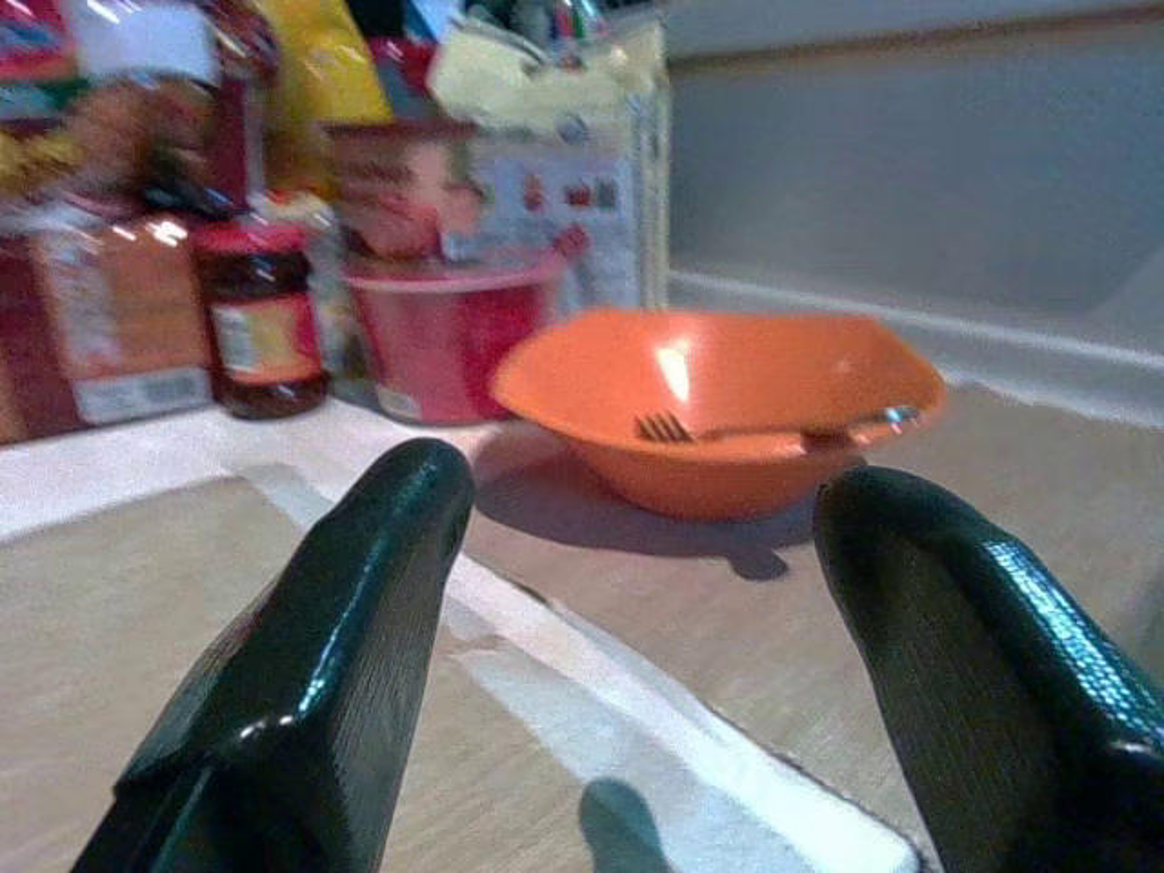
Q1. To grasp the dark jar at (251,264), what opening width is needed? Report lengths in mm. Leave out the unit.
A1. 59

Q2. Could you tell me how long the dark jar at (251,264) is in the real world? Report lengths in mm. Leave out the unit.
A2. 108

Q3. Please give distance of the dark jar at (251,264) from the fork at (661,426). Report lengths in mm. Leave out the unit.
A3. 237

